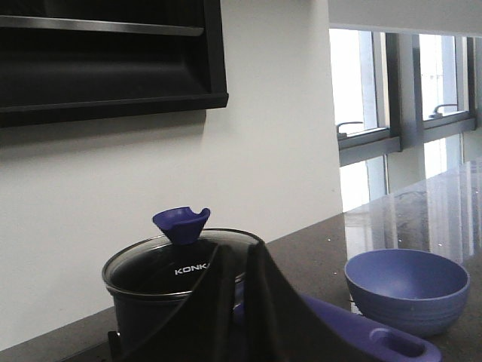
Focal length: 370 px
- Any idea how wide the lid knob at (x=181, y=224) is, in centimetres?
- Looks like 4.8 centimetres.
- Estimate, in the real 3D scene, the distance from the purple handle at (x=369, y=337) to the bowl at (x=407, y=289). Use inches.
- roughly 14.0 inches
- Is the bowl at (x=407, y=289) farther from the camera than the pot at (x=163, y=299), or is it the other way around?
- The bowl is the farther one.
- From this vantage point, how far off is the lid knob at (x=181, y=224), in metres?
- I'd estimate 0.380 metres.
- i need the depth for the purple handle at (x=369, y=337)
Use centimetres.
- I'd estimate 21.2 centimetres.
